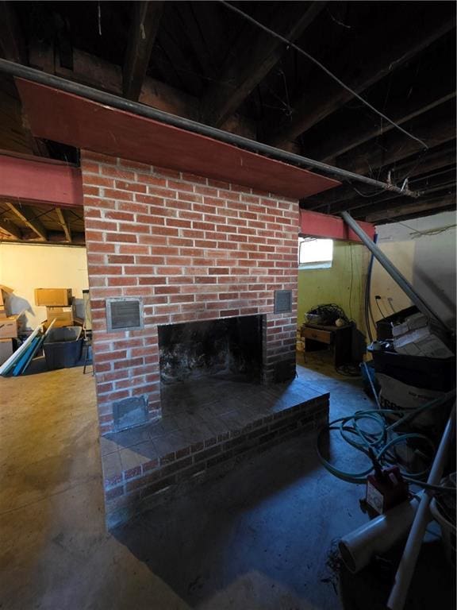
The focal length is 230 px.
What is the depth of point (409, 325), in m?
2.455
